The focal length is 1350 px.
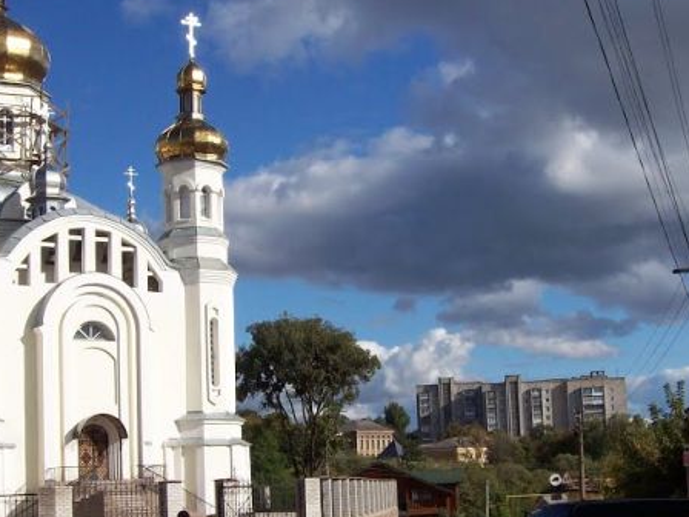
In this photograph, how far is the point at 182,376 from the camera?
50634mm

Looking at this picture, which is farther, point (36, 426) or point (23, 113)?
point (23, 113)

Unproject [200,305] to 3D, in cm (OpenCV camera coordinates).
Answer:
(-547, 179, 5117)

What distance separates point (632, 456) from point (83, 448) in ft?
63.3

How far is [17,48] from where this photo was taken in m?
55.4

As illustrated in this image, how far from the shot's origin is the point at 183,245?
5165cm

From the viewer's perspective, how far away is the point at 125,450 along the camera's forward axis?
48.2 metres

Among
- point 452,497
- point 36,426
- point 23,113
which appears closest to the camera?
point 36,426

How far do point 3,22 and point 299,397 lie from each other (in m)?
29.2

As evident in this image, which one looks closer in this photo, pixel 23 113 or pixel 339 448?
pixel 23 113

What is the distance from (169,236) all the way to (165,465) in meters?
8.99

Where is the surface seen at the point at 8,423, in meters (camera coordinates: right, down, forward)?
(-11.68, 5.74, 46.44)

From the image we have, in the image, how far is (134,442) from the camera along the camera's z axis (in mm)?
48288

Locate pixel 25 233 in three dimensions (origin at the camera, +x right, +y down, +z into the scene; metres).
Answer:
(-11.60, -0.92, 48.85)

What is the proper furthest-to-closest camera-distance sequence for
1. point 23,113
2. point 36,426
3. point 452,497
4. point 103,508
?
point 452,497
point 23,113
point 36,426
point 103,508

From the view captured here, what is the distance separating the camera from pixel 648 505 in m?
20.5

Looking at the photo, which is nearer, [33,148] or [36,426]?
[36,426]

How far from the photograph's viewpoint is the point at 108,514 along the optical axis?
126ft

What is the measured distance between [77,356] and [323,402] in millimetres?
28893

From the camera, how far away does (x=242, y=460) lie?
164 ft

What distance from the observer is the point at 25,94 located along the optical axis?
55743mm

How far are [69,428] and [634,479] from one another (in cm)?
1951

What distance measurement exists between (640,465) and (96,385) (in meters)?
19.4
